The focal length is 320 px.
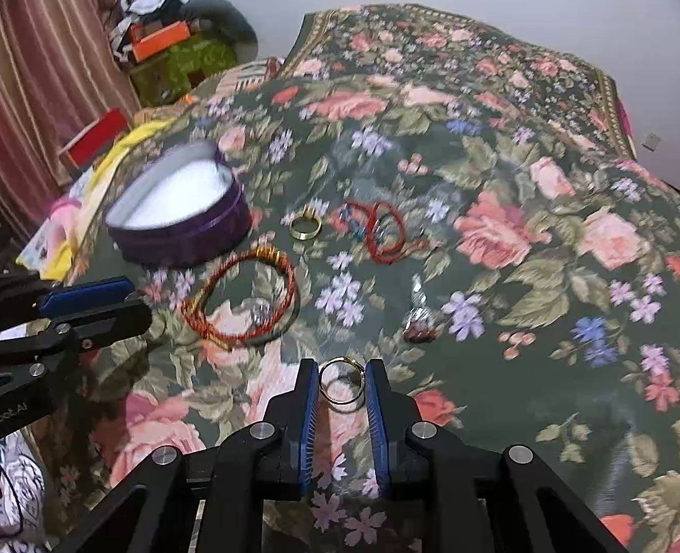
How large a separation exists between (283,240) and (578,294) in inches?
6.38

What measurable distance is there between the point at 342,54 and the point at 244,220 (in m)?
0.519

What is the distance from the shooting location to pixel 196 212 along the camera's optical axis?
15.9 cm

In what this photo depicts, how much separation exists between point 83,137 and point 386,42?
105.3 cm

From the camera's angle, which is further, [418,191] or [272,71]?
[272,71]

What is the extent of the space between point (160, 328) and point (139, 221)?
0.079 m

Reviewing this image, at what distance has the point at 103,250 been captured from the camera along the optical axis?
19.9 centimetres

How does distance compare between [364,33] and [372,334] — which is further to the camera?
[364,33]

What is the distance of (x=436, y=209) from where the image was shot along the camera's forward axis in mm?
186

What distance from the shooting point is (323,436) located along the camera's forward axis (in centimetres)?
11.8

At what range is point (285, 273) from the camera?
0.561ft

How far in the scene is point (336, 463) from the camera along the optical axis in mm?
109

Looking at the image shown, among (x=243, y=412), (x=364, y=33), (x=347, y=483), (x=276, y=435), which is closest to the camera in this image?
(x=276, y=435)

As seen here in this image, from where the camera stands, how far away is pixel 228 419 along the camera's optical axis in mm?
125

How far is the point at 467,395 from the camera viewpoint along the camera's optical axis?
10.9 cm

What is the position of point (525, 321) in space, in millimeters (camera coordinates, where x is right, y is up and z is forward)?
(82, -19, 121)

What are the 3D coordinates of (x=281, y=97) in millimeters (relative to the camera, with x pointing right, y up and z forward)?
(-57, 178, 275)
